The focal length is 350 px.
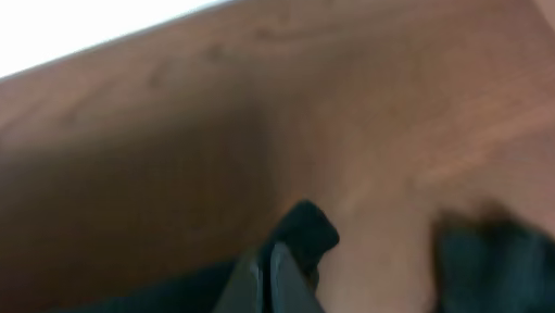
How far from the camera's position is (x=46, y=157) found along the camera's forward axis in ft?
1.54

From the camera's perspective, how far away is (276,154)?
0.46 meters

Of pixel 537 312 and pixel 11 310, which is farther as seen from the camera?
pixel 11 310

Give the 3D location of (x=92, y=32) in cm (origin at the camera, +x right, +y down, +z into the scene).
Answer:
(-26.1, -17.5, 47.8)

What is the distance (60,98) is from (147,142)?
0.498ft

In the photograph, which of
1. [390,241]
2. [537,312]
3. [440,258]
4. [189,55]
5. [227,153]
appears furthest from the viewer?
[189,55]

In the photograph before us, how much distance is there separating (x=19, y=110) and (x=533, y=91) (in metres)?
0.71

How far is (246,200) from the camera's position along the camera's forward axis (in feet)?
1.47

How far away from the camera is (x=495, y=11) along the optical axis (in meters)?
0.50

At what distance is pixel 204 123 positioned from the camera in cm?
47.5

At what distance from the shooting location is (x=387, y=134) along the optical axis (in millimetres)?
464

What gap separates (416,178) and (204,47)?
13.38 inches

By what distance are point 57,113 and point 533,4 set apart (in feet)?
2.28

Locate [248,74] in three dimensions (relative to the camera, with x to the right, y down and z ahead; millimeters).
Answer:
(-41, -115, 491)

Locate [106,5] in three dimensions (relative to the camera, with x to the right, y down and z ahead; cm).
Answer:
(-22.4, -19.7, 44.4)

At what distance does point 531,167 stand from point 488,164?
0.05m

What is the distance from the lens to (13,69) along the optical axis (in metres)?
0.49

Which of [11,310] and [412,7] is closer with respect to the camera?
[11,310]

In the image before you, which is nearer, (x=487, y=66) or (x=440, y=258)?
(x=440, y=258)

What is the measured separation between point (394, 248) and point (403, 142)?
133 millimetres

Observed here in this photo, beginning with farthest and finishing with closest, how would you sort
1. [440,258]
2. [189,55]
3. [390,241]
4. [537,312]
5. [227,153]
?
[189,55]
[227,153]
[390,241]
[440,258]
[537,312]

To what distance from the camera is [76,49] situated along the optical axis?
49.9 centimetres

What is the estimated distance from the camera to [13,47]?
0.45 meters
